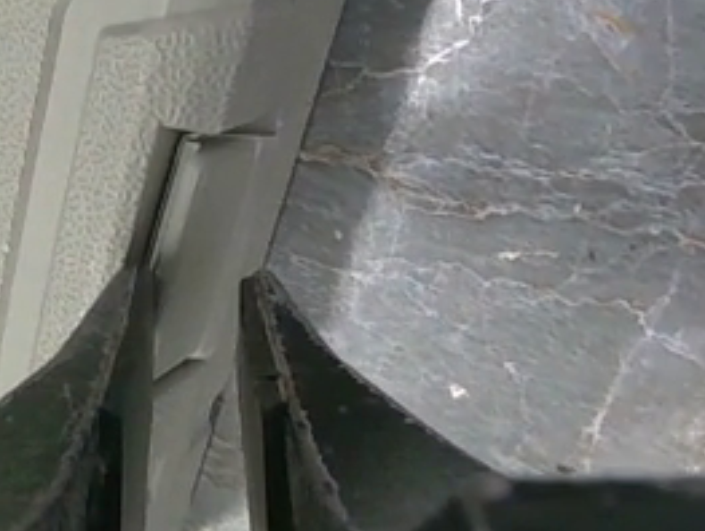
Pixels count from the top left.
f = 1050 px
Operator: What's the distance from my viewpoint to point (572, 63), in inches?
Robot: I'd estimate 6.4 in.
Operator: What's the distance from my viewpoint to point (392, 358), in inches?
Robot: I'd estimate 7.5 in.
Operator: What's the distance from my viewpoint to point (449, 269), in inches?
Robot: I'd estimate 7.2 in.
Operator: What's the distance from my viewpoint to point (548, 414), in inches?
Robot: I'd estimate 7.3 in.
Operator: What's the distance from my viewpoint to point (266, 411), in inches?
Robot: I'd estimate 3.8 in.
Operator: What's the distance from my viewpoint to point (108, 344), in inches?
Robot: I'd estimate 4.4 in.
